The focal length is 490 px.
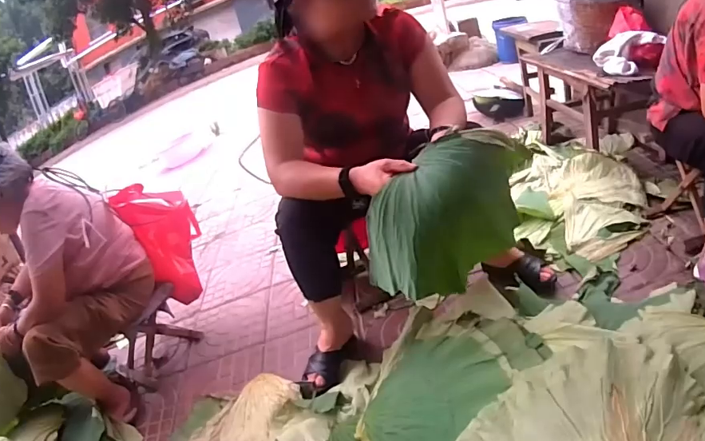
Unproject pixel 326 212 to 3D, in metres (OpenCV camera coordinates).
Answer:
(-0.054, -0.017, 1.023)

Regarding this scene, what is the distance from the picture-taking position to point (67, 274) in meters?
1.19

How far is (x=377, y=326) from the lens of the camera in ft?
4.33

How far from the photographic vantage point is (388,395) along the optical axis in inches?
37.60

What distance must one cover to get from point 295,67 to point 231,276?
3.457 feet

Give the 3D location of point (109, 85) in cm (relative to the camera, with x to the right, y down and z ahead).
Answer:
(-407.4, -221.6, 707.5)

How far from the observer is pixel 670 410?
2.121ft

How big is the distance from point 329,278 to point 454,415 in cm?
42.8

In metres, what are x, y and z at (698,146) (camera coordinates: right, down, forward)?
(0.773, -0.198, 0.914)

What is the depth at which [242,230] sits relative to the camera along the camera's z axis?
225.0 cm

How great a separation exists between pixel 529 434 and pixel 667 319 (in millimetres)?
370

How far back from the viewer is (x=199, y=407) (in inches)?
50.08

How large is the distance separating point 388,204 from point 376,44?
420 mm

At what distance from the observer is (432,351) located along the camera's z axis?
103.3 centimetres

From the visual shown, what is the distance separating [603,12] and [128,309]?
1.89 metres

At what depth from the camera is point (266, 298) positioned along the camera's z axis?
5.410 feet

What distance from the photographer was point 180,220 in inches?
59.79

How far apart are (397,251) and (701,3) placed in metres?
0.92
